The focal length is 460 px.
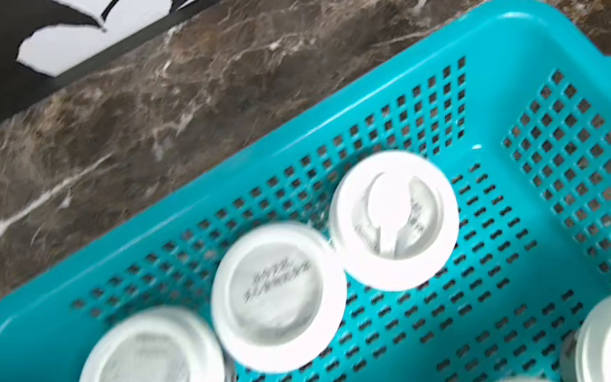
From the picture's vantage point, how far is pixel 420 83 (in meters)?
0.25

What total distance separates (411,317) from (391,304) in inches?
0.61

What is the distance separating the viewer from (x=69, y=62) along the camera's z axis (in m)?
0.44

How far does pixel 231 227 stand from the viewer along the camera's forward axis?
27.2cm

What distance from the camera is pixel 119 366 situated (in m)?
0.26

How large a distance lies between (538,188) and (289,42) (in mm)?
225

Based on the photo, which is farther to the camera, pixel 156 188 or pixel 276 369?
pixel 156 188

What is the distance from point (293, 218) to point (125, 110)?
0.19m

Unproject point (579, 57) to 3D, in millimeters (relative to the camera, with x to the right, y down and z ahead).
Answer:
(146, -66, 229)

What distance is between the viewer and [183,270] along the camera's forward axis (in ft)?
0.91

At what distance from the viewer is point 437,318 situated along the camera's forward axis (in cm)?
30.0

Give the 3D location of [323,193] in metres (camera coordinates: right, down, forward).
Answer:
(0.012, 0.001, 0.287)

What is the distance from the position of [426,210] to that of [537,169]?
0.10 meters

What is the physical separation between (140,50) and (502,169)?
12.36 inches

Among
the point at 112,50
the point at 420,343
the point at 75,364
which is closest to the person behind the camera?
the point at 75,364

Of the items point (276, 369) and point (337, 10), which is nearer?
point (276, 369)

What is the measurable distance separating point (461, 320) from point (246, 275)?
0.14 meters

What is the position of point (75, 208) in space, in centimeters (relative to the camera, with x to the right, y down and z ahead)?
(-17.4, 1.2, 37.5)

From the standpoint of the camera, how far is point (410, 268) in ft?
0.77

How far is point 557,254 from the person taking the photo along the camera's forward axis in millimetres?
297

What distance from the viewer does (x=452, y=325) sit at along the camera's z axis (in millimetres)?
297

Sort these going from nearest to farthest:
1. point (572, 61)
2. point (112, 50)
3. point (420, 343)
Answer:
point (572, 61) → point (420, 343) → point (112, 50)

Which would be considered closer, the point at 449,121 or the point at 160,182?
the point at 449,121
